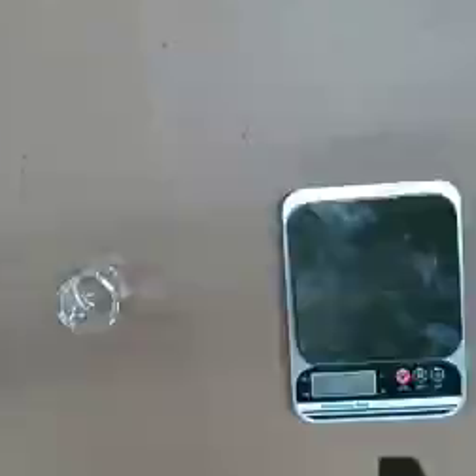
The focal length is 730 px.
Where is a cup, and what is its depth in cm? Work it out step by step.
Pixel: (89, 301)
Edge pixels: (57, 296), (131, 296)
Apparent size = 131 - 57 = 74 px
Actual size ≈ 6.5 cm
Distance = focal length · actual size / apparent size = 730 · 6.5 / 74 = 64.1 cm
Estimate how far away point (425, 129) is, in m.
0.61
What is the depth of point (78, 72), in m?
0.63
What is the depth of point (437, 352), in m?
0.62
